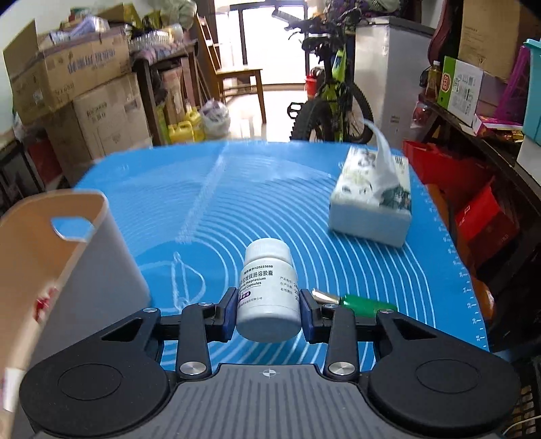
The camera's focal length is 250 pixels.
1. If the screen darkens row by row starting at the top, which of the green bottle at (363, 304) or the bicycle goes dark first?
The bicycle.
2. Tap the white pill bottle at (267, 290) on its left side, camera view. Does the white pill bottle at (267, 290) end up farther or closer, relative to the green bottle at (363, 304)?
Closer.
3. In a left-to-right scan of the image, is the green bottle at (363, 304) met before or after the midpoint?
After.
4. With focus locked on the green bottle at (363, 304), does the white pill bottle at (267, 290) sit behind the focus or in front of the focus?
In front of the focus.
